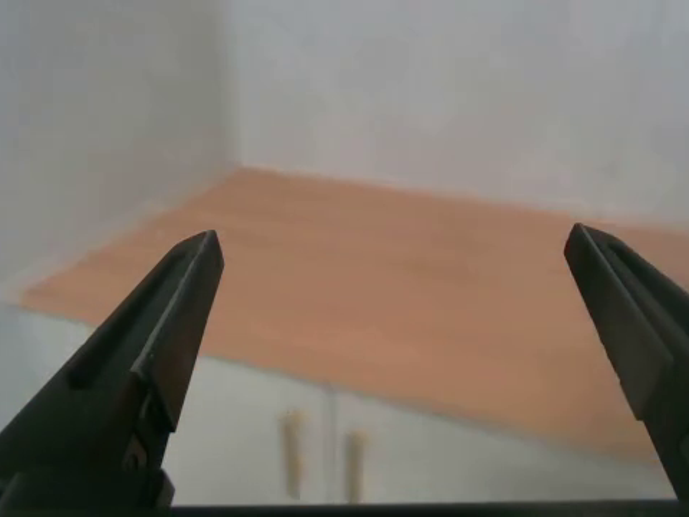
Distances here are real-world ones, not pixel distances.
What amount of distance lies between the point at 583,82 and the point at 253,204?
62.2cm

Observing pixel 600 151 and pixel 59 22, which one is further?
pixel 600 151

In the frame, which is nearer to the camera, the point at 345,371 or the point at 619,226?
the point at 345,371

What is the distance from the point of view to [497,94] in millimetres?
838

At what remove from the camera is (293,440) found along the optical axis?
555mm

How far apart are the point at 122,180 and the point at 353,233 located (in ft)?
1.26

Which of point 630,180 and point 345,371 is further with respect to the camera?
point 630,180

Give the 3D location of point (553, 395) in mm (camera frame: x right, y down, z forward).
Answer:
(207, 135, 448)

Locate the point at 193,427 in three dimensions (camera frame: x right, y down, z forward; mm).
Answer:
(-196, 218, 603)

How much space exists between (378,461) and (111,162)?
0.59 m

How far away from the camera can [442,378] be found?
1.532 feet

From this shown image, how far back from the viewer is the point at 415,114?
89.8 centimetres

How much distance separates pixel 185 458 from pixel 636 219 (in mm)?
886

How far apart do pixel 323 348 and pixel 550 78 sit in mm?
638

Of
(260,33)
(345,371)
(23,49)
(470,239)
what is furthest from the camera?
(260,33)

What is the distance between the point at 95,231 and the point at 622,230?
88.4cm

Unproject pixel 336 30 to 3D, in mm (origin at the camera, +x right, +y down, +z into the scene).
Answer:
(-14, -427, 871)

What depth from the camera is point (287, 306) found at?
1.880 feet

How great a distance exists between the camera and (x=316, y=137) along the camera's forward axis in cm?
98.0

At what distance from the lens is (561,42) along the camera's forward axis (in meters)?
0.77

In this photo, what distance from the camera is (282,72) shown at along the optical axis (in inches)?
36.91

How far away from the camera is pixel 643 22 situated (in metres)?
0.73

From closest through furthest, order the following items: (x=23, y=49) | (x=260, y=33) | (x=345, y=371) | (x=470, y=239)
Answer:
(x=345, y=371) → (x=23, y=49) → (x=470, y=239) → (x=260, y=33)
